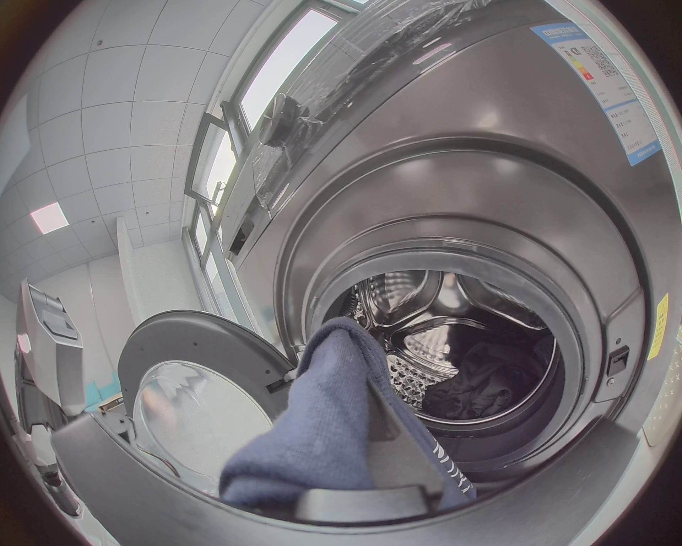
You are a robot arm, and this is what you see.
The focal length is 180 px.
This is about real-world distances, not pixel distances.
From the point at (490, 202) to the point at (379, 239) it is 9.0 centimetres.
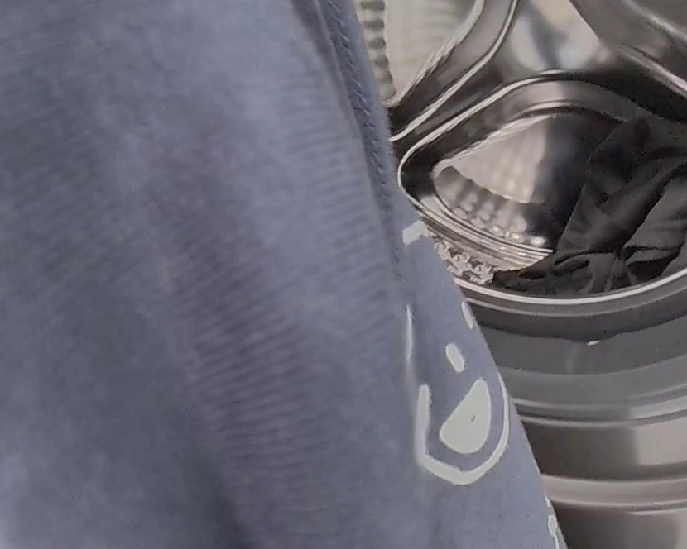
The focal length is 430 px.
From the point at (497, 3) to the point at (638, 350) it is 32.7 centimetres.
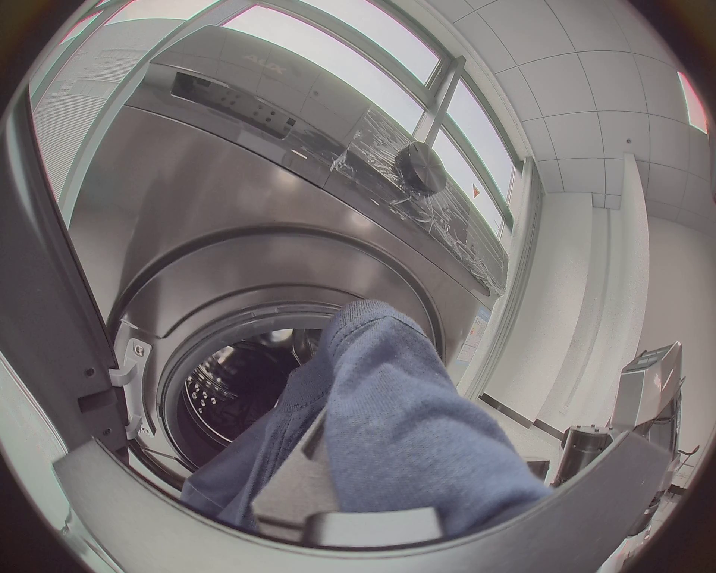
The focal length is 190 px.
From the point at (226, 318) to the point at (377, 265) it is 14.7 centimetres.
